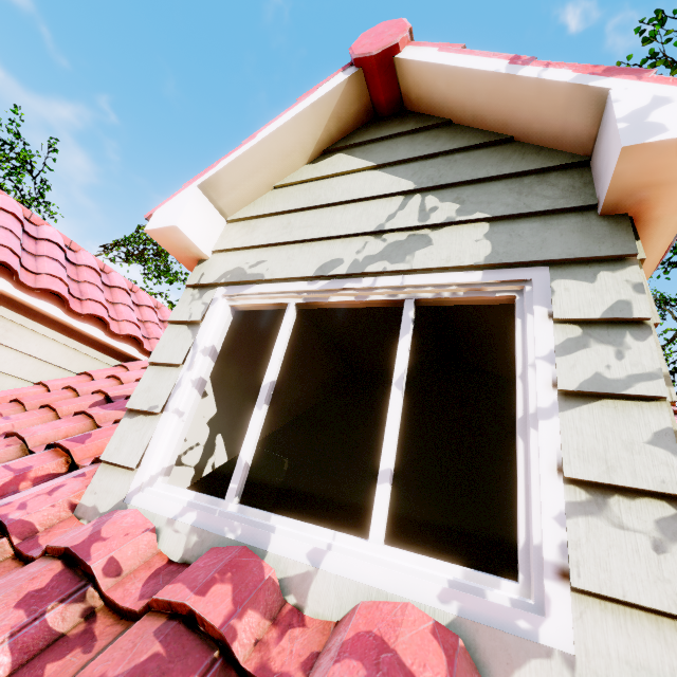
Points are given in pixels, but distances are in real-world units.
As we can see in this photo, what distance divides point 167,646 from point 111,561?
1.49 feet

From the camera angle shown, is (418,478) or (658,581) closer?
(658,581)

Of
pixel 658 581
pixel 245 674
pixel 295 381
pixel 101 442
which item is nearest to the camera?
pixel 658 581

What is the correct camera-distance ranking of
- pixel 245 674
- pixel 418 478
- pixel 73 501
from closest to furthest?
1. pixel 245 674
2. pixel 73 501
3. pixel 418 478

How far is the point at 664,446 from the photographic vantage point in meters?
0.88

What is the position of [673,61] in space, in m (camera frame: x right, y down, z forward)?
(5.95, -4.91, 6.01)

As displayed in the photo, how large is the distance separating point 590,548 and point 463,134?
71.1 inches

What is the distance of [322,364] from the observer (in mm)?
3402

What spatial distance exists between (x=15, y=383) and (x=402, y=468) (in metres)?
6.17

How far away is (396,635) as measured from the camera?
0.81m

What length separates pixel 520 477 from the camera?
987 millimetres

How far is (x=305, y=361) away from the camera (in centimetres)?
310

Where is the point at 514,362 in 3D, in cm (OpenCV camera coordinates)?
(176, 24, 338)

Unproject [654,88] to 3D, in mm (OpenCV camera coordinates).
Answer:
(1021, -809, 1095)

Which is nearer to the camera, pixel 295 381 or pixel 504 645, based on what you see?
pixel 504 645

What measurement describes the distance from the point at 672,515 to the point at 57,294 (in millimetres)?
5146

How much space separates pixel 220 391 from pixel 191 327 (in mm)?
516

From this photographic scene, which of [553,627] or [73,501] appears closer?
[553,627]

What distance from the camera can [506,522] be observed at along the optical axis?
6.48 meters

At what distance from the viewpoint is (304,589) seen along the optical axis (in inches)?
40.2

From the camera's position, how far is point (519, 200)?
4.63ft

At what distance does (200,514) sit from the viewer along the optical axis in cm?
128

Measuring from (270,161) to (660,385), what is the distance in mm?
2100
